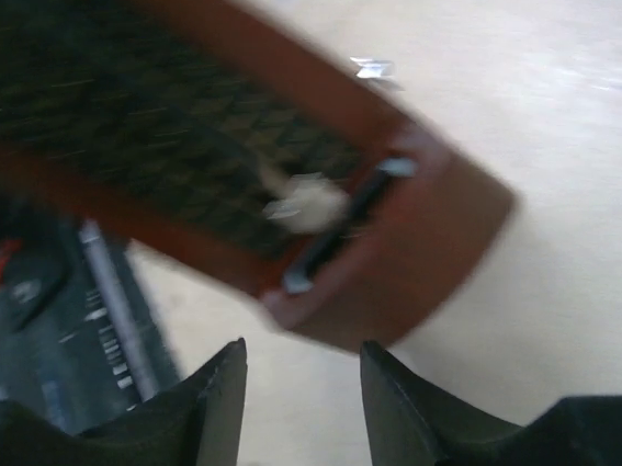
State the distance between the gripper fingertips and the blurred metronome at (385, 264). (in cm) Answer in JSON.
Answer: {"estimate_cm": 3.8}
